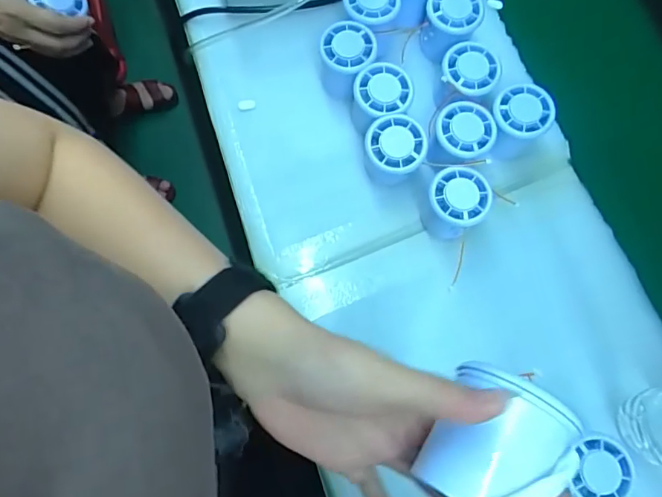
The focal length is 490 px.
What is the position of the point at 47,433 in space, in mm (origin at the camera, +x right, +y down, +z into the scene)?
(-81, 53, 140)

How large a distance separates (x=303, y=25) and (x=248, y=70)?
0.074m

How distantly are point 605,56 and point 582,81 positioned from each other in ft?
0.423

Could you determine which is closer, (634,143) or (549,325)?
(549,325)

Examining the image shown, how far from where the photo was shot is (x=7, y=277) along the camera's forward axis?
148mm

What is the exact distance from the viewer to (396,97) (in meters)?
0.460

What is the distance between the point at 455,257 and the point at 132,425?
366mm

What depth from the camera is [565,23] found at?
1755 mm

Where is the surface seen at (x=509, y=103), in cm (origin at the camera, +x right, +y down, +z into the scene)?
(17.0, -13.7, 46.3)

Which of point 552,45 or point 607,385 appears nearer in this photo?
point 607,385

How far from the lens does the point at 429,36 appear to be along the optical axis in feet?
1.673

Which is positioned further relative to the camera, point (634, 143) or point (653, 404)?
point (634, 143)

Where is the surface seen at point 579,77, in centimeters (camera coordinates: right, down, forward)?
(94.5, -65.1, 185.1)

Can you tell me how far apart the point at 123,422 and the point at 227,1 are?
0.491 meters

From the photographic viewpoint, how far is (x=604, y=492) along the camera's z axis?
37.3 cm

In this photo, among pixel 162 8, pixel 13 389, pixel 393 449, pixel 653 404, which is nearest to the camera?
pixel 13 389

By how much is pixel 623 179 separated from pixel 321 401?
6.793ft

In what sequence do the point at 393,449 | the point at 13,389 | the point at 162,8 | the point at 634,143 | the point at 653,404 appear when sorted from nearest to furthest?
1. the point at 13,389
2. the point at 393,449
3. the point at 653,404
4. the point at 162,8
5. the point at 634,143

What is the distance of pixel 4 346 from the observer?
0.139m

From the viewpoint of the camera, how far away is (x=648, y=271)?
114.0 centimetres

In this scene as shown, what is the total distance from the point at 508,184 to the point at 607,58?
1604 mm

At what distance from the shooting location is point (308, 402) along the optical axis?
0.696ft

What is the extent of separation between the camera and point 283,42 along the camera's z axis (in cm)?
50.4
